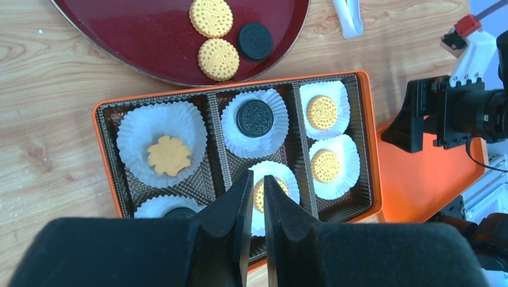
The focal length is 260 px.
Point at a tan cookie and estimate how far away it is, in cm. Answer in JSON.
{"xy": [321, 109], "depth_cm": 36.3}
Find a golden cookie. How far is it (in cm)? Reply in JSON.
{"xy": [170, 152], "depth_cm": 27.3}
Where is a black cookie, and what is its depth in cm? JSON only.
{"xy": [254, 116], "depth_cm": 31.5}
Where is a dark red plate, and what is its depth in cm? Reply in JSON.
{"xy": [142, 30], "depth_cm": 27.1}
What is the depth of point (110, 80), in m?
0.263
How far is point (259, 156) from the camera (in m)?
0.318
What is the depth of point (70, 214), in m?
0.253
